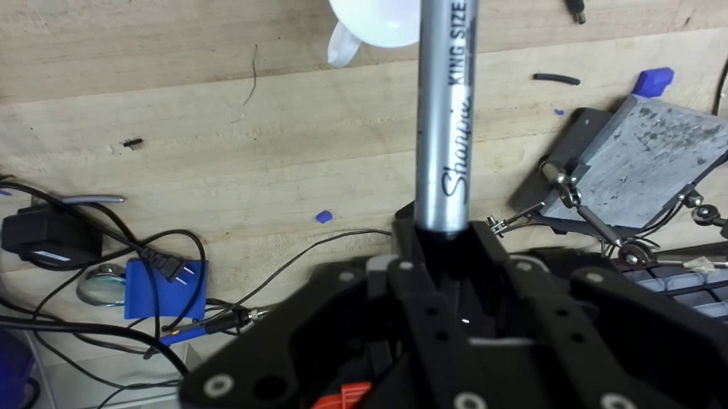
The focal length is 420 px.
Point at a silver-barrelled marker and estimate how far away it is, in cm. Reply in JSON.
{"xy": [446, 120], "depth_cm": 15.0}
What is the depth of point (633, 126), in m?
0.392
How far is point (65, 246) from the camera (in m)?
0.358
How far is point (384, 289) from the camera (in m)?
0.123
